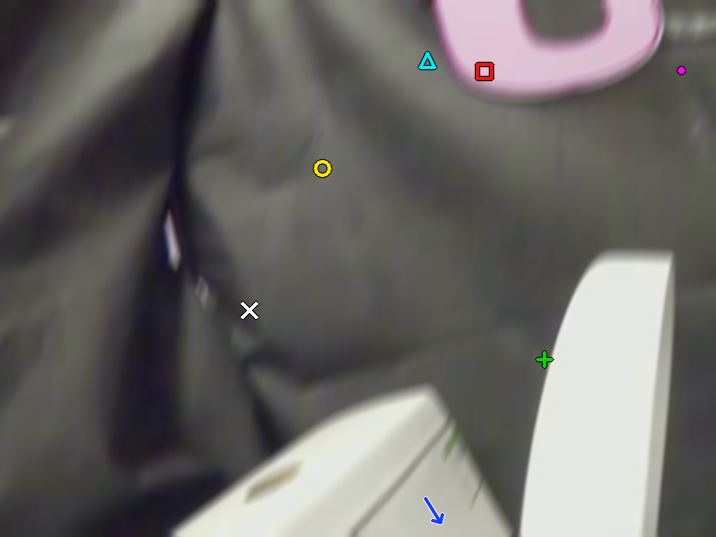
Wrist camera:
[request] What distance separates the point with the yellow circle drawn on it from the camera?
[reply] 737 millimetres
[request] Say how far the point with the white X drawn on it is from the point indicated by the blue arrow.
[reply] 442 millimetres
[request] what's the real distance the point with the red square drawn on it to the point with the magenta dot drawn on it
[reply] 243 millimetres
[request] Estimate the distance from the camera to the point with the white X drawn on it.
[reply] 729 millimetres
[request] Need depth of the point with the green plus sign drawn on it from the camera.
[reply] 634 millimetres
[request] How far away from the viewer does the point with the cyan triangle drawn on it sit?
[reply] 704 millimetres
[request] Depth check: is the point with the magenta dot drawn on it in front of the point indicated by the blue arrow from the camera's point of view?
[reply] no
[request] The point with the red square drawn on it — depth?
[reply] 673 millimetres
